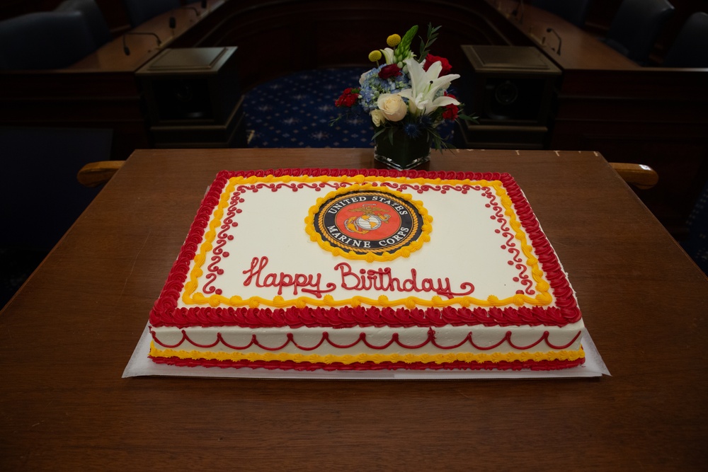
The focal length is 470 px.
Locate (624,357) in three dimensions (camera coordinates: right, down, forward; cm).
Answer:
(56, 25, 98)

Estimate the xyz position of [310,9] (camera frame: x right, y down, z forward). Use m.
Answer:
(-0.44, -2.29, 4.70)

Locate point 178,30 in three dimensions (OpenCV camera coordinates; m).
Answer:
(-1.16, -1.35, 3.08)

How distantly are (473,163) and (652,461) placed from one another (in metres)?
1.08

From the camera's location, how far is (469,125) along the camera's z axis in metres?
2.56

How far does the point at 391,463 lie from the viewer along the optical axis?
2.60ft

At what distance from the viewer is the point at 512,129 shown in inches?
101

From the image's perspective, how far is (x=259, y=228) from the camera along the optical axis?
3.72 ft

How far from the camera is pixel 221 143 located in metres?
2.72

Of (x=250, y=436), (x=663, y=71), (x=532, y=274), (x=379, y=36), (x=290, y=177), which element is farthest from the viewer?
(x=379, y=36)

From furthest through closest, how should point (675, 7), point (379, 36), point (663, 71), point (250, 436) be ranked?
point (379, 36), point (675, 7), point (663, 71), point (250, 436)

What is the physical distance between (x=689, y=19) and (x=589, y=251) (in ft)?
7.62

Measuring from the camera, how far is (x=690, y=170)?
2566mm

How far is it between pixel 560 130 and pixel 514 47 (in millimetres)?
536

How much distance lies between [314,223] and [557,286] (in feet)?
1.86

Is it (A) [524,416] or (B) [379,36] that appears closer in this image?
(A) [524,416]

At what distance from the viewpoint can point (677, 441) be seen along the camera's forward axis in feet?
2.70

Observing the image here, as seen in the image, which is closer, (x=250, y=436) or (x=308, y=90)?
(x=250, y=436)

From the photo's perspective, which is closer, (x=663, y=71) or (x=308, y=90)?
(x=663, y=71)

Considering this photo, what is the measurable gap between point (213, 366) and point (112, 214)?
0.70m

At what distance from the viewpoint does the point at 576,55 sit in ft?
8.40

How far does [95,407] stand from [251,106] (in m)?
3.75

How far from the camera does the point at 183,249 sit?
1077 millimetres
